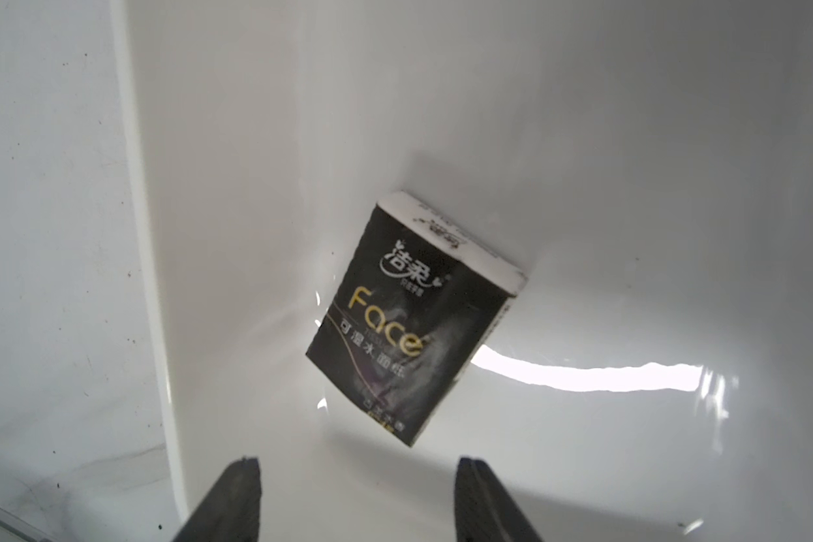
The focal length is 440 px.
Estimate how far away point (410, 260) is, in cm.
12.9
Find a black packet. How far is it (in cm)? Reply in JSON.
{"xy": [424, 295], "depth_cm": 12.9}
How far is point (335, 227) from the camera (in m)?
0.160
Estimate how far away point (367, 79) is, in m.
0.143
